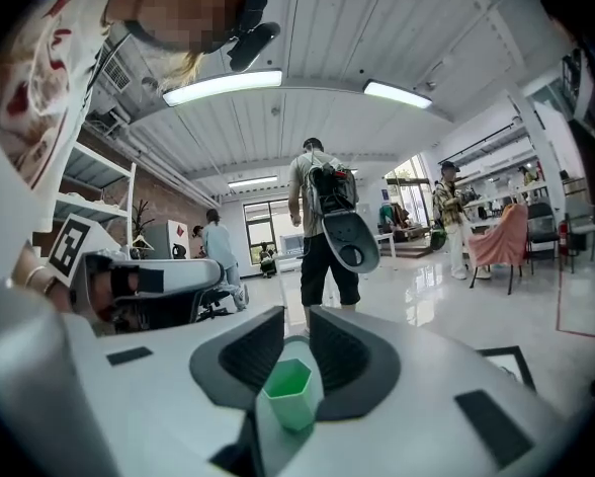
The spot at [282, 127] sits 2.26 m from the camera.
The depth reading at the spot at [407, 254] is 3.59 m.
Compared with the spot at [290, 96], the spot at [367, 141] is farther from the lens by 1.30 m.
